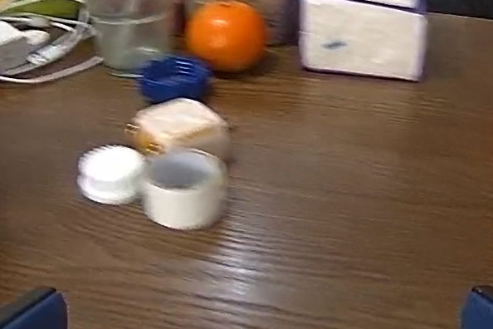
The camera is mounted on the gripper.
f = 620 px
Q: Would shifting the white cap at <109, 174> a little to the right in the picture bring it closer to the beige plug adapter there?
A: yes
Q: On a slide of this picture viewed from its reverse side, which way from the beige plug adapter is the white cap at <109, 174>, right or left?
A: right
